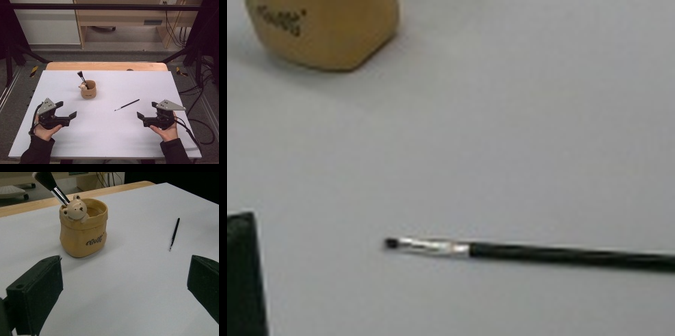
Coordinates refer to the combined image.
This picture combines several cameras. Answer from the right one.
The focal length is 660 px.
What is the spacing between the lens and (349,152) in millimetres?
319

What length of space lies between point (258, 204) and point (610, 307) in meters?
0.16

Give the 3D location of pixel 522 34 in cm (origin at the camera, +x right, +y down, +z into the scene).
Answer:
(4.1, -7.6, 37.8)

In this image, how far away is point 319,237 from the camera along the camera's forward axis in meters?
0.28

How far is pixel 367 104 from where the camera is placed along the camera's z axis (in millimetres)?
347

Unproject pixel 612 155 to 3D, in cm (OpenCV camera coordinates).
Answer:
(7.3, -0.5, 29.4)

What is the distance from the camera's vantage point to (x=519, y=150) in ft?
1.00

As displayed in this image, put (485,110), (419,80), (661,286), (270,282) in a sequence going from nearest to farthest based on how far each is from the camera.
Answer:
(661,286), (270,282), (485,110), (419,80)

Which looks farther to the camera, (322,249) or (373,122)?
(373,122)

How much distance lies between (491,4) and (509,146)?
13.5cm

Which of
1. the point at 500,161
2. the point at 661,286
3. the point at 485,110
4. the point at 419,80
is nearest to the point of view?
the point at 661,286

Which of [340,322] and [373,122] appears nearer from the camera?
[340,322]

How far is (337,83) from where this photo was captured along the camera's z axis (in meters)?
0.36

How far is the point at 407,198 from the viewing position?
291mm

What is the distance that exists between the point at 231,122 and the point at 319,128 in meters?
0.05

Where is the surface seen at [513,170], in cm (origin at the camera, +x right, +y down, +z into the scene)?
(2.8, 0.2, 29.5)

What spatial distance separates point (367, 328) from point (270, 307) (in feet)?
0.14

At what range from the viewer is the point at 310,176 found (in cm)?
30.9

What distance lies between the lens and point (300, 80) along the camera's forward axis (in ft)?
1.22

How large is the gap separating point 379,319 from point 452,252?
40mm

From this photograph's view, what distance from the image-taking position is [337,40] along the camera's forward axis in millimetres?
356

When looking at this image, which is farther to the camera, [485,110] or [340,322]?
[485,110]

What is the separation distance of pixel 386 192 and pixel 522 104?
0.09 meters
